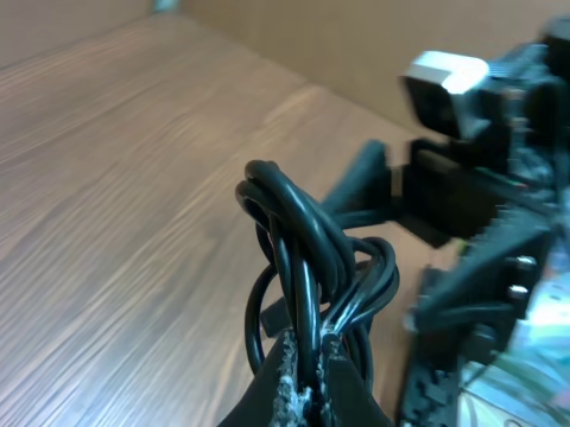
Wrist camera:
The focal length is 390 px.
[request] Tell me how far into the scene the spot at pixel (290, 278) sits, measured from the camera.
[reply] Looks like 10.3 cm.
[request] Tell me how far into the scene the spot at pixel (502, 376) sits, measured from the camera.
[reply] Looks like 130.6 cm.
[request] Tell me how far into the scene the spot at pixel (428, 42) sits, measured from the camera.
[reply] Looks like 75.7 cm.
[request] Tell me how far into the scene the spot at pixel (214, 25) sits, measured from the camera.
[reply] Looks like 93.5 cm.
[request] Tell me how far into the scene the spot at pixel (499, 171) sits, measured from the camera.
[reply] Looks like 22.3 cm.
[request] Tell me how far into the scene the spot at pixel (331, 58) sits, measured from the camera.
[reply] Looks like 86.0 cm.
